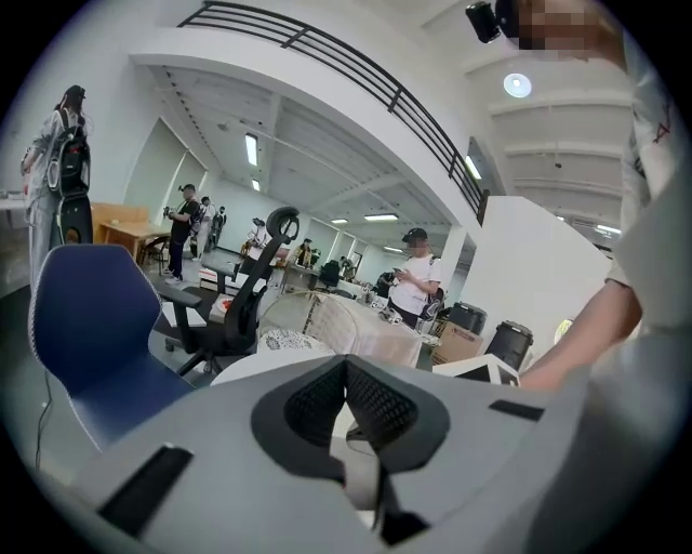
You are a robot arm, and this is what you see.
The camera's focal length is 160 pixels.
- What's the depth to the spot at x=368, y=348?
- 0.96 m
- Which one is farther, camera-wise: the spot at x=389, y=201 or the spot at x=370, y=184?
- the spot at x=389, y=201
- whats closer to the camera the spot at x=322, y=284 or the spot at x=470, y=357
- the spot at x=470, y=357
- Please tell me whether the spot at x=479, y=272 or the spot at x=303, y=216 is farther from the camera.
- the spot at x=303, y=216
- I'm wondering how far the spot at x=322, y=284 is from the spot at x=303, y=216.
- 2.42 m
